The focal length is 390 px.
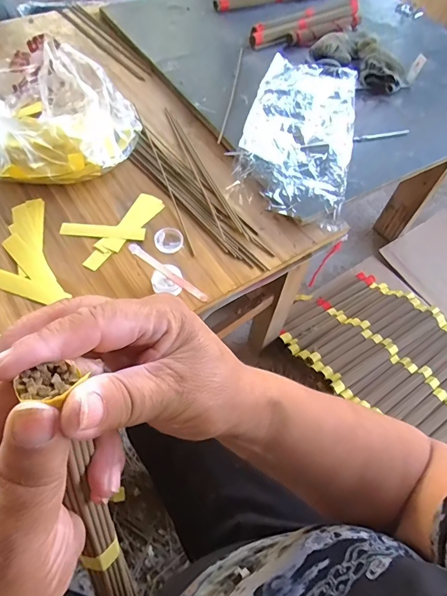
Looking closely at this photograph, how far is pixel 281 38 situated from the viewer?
2.656ft

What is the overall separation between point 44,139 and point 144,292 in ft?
0.78

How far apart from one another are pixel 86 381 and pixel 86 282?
0.36 meters

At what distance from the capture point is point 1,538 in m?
0.13

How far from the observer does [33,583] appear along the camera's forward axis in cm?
13.3

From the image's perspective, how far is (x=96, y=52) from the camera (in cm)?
76.4

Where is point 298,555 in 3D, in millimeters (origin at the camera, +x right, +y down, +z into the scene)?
(45, 155, 236)

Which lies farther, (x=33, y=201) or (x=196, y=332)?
(x=33, y=201)

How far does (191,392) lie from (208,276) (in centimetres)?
34.0

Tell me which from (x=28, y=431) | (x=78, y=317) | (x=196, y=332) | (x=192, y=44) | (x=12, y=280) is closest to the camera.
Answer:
(x=28, y=431)

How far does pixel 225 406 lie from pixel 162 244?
1.204 ft

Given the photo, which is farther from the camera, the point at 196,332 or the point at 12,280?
the point at 12,280

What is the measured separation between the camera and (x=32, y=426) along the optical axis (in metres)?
0.13

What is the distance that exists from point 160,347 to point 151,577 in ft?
2.26

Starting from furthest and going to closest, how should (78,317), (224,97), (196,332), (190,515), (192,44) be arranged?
1. (192,44)
2. (224,97)
3. (190,515)
4. (196,332)
5. (78,317)

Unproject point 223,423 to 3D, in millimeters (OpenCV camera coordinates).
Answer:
(0, 61, 191)

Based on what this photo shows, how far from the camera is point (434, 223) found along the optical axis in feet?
3.87

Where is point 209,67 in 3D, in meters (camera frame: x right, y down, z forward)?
(-0.026, -0.435, 0.743)

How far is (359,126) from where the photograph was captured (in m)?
0.67

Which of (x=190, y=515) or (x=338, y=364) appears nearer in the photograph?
(x=190, y=515)

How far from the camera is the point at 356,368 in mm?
811

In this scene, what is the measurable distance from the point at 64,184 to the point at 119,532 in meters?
0.61

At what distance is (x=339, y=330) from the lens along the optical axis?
86.6 centimetres
